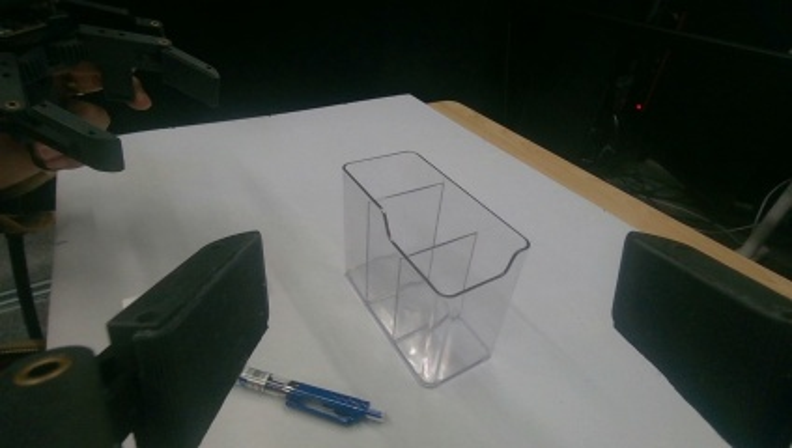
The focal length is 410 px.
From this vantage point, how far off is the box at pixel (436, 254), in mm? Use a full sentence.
The box at pixel (436, 254) has a depth from the camera of 254 millimeters.
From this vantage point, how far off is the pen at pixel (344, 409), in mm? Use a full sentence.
The pen at pixel (344, 409) has a depth from the camera of 235 millimeters.
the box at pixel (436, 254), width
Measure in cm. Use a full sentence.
The span of the box at pixel (436, 254) from edge to edge is 15.4 centimeters.
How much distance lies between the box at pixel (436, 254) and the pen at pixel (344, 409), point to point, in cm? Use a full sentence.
The segment joining the box at pixel (436, 254) and the pen at pixel (344, 409) has a length of 10.6 centimeters.
